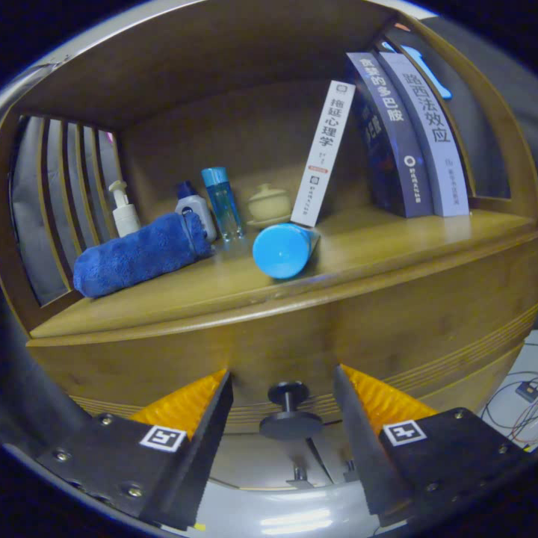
Query: would the blue cylinder be more than 0.08 m across
A: Yes
B: No
Result: B
Query: Quick one: depth of the drawer?
A: 0.435 m
B: 0.136 m
C: 0.243 m
Result: B
Query: What is the Euclidean distance between the rolled towel at (140,253) and the tabletop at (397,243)?
A: 0.718 m
B: 0.247 m
C: 0.421 m
Result: B
Query: From the camera's point of view, is the blue cylinder or the tabletop farther away?
A: the tabletop
B: the blue cylinder
Result: A
Query: How much is the distance from the drawer at (322,328) to the blue cylinder at (282,251)?
A: 0.055 m
B: 0.087 m
Result: A
